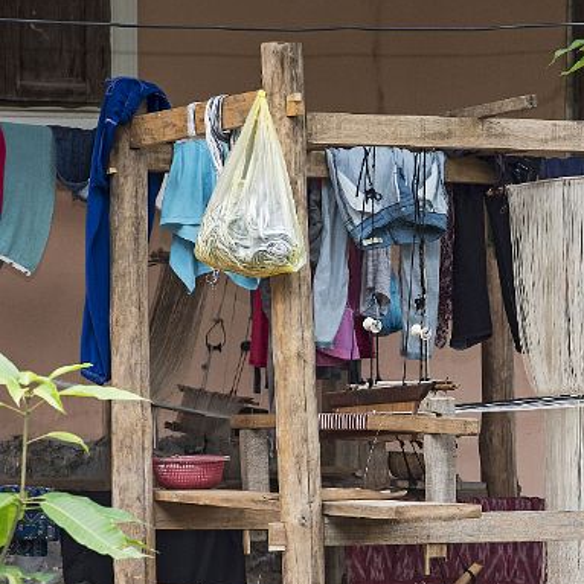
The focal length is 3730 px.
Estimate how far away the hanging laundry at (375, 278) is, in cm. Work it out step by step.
Endpoints: (379, 247), (374, 318)
Physical span ≈ 28.8 cm
Span in the image = √((379 - 374)² + (318 - 247)²) = 71 px
Depth = focal length × physical span / span in the image = 3730 × 28.8 / 71 = 1513.0 cm
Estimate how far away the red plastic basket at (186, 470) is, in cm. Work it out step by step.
Endpoints: (153, 472), (224, 472)
Physical span ≈ 29.2 cm
Span in the image = 224 - 153 = 71 px
Depth = focal length × physical span / span in the image = 3730 × 29.2 / 71 = 1534.0 cm
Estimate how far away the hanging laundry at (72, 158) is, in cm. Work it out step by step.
Endpoints: (85, 129), (79, 199)
Physical span ≈ 31.6 cm
Span in the image = √((85 - 79)² + (199 - 129)²) = 70 px
Depth = focal length × physical span / span in the image = 3730 × 31.6 / 70 = 1683.8 cm
